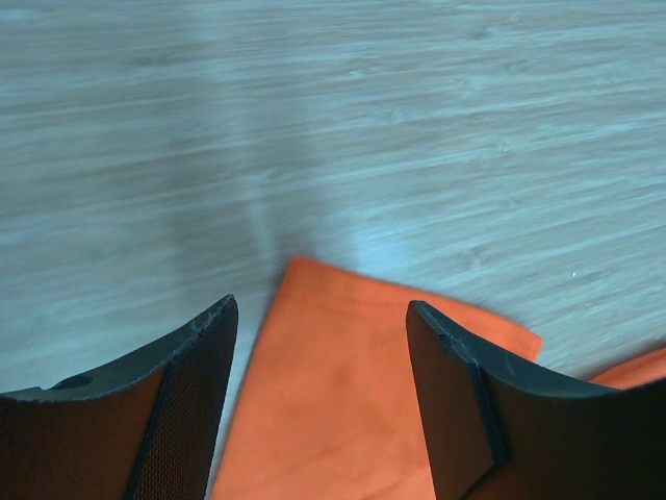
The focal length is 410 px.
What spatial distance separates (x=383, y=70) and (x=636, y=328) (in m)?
0.232

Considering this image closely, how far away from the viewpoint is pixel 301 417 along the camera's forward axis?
19.6 cm

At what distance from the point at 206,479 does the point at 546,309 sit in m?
0.204

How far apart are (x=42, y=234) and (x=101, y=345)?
0.048m

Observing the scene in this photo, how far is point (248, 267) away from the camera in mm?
178

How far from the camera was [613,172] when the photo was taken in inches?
9.27

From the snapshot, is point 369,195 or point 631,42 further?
point 631,42

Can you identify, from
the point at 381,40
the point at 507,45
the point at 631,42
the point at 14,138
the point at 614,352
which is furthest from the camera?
the point at 614,352

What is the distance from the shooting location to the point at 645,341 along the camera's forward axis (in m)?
0.267

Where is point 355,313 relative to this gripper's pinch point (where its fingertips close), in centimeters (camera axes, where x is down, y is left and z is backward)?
(1.1, -1.4, -4.7)

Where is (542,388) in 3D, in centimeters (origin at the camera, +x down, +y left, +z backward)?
(2.1, -3.2, -6.3)

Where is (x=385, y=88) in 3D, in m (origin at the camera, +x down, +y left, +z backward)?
(-0.074, -0.023, -0.185)

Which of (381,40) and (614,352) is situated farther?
(614,352)

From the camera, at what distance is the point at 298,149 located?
0.580ft

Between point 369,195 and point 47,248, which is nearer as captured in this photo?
point 47,248

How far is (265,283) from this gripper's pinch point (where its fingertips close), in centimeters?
4.2

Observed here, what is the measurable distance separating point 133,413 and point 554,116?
0.234 meters

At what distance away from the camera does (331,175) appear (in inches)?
7.20

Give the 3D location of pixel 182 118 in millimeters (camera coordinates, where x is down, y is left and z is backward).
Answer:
(-53, 60, -161)

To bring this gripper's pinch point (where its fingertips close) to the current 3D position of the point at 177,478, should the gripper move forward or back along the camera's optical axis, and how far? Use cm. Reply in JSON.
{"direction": "back", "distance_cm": 6.2}

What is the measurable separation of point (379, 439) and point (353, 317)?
0.229ft

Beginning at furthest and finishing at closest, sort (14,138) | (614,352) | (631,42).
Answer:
(614,352) → (631,42) → (14,138)

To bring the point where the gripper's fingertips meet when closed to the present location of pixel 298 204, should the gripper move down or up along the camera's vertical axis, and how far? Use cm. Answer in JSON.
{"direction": "up", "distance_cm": 3.9}

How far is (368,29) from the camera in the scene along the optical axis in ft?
0.586

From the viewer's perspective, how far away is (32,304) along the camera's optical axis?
0.507ft

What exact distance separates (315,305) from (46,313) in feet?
0.355

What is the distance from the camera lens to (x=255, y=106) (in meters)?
0.169
